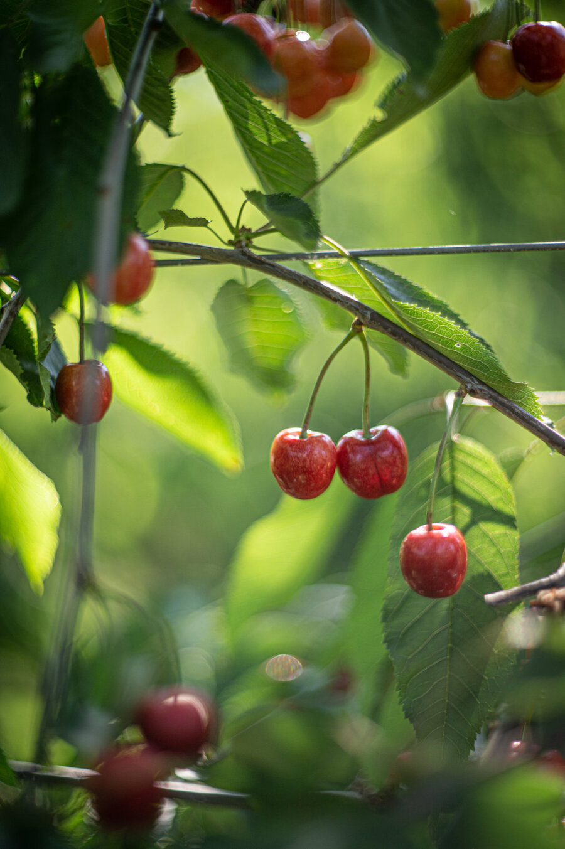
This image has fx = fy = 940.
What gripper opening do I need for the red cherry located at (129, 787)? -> Around 2.0 cm
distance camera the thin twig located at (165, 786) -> Around 25.7 cm
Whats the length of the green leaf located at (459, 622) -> Around 9.2 cm
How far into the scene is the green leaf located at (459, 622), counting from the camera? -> Around 27.6 cm
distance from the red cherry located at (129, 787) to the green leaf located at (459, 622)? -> Around 10.4 cm
